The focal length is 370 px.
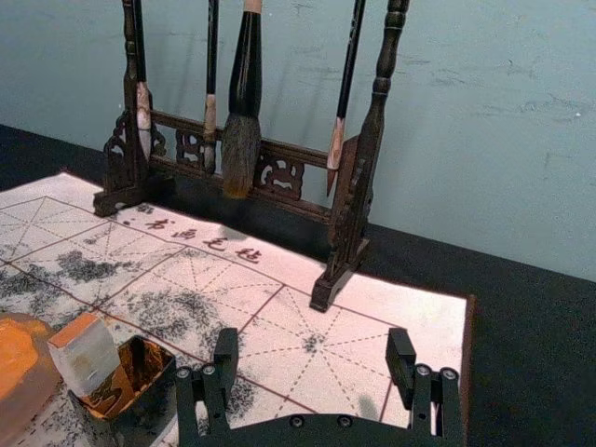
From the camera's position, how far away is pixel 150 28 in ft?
1.511

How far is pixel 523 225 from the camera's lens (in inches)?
14.57

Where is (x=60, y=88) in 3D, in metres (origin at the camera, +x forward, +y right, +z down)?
(0.555, -0.359, -0.207)

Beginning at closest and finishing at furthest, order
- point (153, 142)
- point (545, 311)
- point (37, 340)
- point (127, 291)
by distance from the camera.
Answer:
1. point (37, 340)
2. point (127, 291)
3. point (545, 311)
4. point (153, 142)

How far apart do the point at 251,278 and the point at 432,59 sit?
0.269 m

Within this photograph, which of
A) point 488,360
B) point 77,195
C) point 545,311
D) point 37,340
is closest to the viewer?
point 37,340

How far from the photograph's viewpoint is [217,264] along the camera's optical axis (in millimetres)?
315

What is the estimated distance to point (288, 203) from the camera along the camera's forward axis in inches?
12.44

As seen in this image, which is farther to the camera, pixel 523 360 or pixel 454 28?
pixel 454 28

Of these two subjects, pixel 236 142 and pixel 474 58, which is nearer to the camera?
pixel 236 142

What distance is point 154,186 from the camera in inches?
16.51

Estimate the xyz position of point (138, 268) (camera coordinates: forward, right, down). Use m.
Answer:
(0.302, -0.130, 0.037)

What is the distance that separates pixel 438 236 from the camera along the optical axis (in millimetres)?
405

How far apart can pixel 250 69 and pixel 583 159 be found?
12.16 inches

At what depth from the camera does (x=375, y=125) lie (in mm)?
257

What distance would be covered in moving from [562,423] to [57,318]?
0.320 metres

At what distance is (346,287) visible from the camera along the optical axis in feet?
1.015

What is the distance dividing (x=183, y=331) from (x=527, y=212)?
0.340m

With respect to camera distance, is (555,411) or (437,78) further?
(437,78)

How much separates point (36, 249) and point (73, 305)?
0.095 m

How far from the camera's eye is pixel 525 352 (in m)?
0.259

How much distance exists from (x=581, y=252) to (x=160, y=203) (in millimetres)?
443

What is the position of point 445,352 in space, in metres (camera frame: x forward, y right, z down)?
(0.248, 0.102, 0.088)
